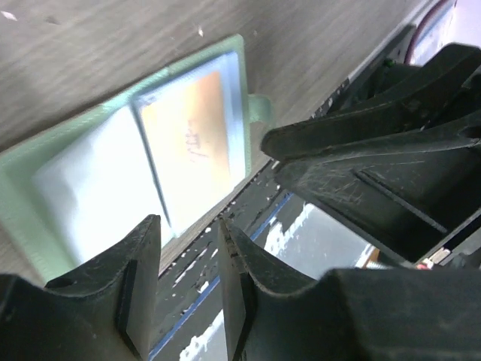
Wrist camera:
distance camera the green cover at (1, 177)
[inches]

Seen from the camera, the green cover at (1, 177) lies at a depth of 5.1 inches.

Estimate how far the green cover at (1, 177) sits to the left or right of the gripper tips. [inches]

The lateral offset of the green cover at (1, 177) from the gripper fingertips is 2.9 inches left.

